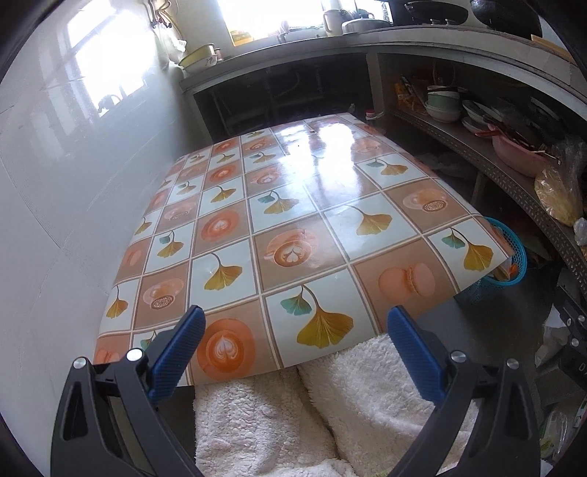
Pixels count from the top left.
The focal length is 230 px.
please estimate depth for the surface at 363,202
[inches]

Looking through the camera, the surface at 363,202 is about 11.6 in away.

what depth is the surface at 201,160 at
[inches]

The camera is separated from the surface at 201,160 by 23.0 in.

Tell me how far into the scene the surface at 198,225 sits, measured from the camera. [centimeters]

The surface at 198,225 is at a depth of 35.5 cm.

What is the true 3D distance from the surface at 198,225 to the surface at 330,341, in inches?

The vector from the surface at 198,225 to the surface at 330,341 has a length of 11.1 in.

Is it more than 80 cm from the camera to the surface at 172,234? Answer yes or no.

no

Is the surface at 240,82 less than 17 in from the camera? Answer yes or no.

no

